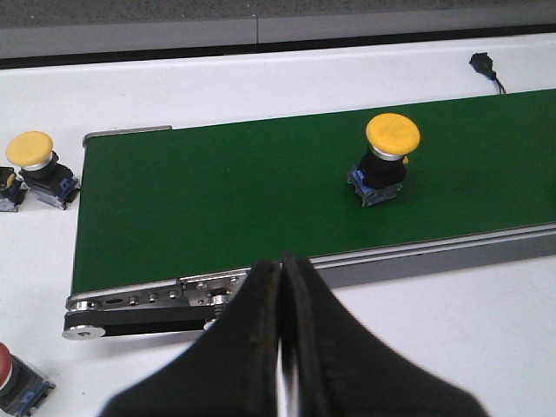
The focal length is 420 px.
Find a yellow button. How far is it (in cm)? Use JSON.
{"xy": [393, 134], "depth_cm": 30.0}
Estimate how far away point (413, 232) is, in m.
0.34
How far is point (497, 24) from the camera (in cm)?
60.2
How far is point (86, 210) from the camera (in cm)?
34.5
